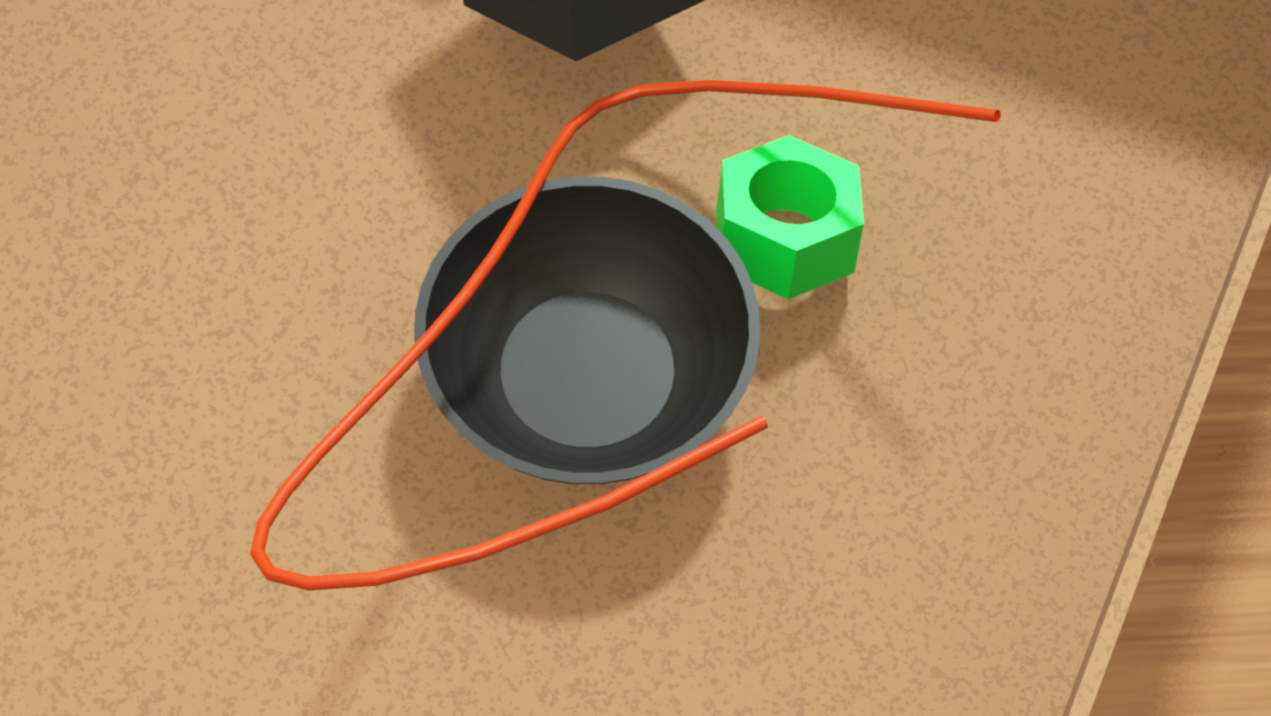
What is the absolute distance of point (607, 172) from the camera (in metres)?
0.854

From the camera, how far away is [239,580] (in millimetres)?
795

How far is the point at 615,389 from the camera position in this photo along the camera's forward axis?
2.683 feet

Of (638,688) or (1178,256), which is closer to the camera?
(638,688)

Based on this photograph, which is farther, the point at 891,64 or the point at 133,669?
the point at 891,64

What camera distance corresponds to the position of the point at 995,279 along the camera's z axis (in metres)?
0.840

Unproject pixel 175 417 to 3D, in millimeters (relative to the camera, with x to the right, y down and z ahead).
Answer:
(-127, 16, 817)

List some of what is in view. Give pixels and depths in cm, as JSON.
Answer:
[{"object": "bowl", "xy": [590, 332], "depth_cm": 82.6}]

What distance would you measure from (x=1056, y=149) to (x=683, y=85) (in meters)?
0.112

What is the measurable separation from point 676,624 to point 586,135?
154 millimetres

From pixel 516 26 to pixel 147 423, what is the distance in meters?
0.154

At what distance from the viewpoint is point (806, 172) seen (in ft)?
2.734

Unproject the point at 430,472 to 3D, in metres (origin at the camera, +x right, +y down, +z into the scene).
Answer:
(-0.056, 0.031, 0.810)

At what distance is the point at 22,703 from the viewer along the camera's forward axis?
2.553 ft

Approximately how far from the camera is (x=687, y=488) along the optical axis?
80.9 cm

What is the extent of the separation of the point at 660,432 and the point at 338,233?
113 millimetres

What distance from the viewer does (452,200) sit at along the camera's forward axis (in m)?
0.849

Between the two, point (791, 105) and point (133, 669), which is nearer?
point (133, 669)
